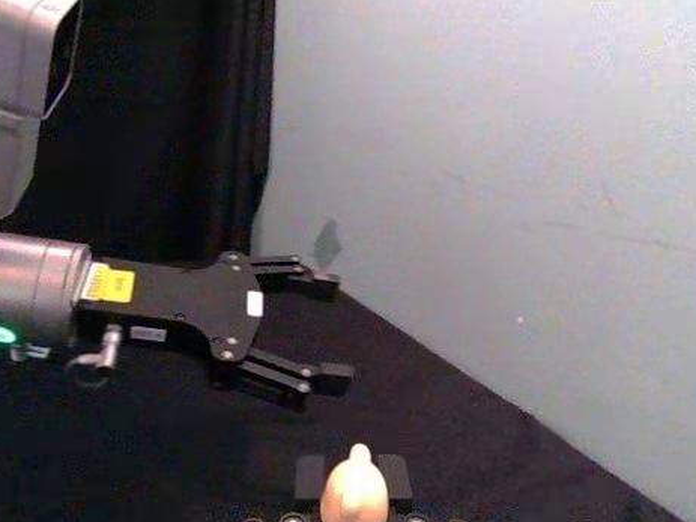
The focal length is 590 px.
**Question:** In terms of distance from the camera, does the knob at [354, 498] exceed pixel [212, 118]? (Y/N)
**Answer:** N

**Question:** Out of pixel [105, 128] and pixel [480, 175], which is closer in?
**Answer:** pixel [480, 175]

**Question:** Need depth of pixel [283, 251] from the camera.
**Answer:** 918 millimeters

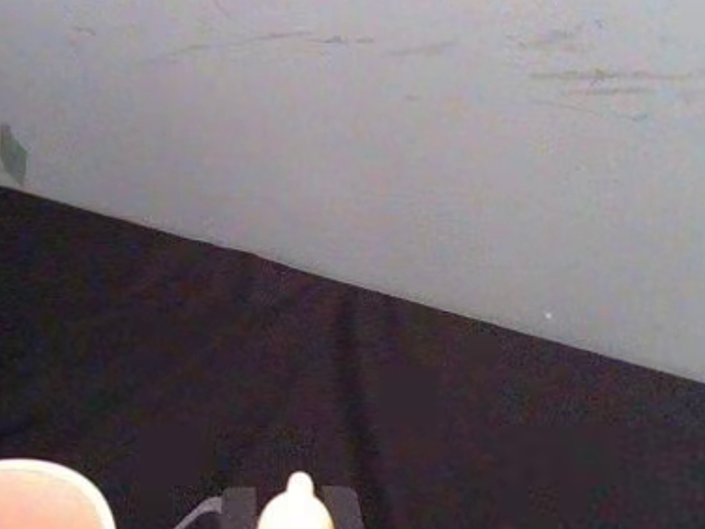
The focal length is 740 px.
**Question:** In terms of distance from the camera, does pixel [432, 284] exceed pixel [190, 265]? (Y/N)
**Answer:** N

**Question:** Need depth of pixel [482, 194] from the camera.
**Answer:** 453 millimeters

